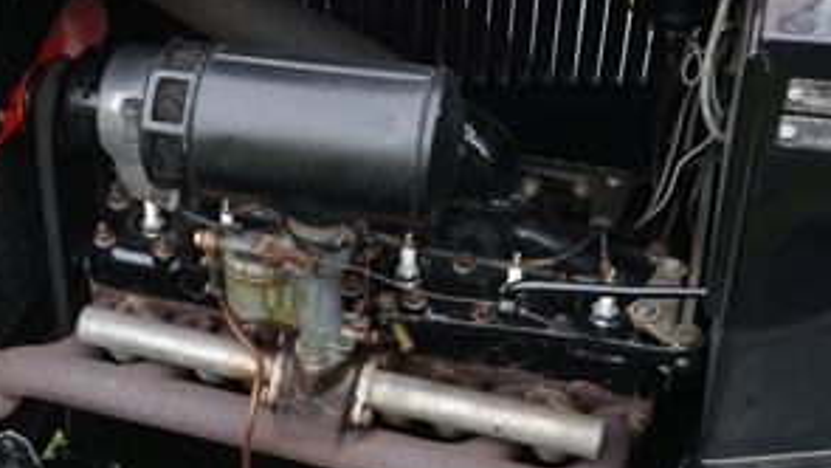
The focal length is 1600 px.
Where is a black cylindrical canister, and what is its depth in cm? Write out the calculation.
Pixel: (294, 131)
Edges: (100, 100), (457, 153)
Span in pixels = √((457 - 100)² + (153 - 100)²) = 361 px
Real span ≈ 22.9 cm
Depth = focal length × real span / span in pixels = 1600 × 22.9 / 361 = 101.5 cm
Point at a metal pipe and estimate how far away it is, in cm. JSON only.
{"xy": [294, 429], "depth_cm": 119.3}
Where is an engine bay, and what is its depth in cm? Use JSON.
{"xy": [514, 252], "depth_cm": 117.6}
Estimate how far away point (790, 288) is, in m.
0.886
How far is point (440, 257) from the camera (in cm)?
118.1
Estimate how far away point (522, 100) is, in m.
1.317
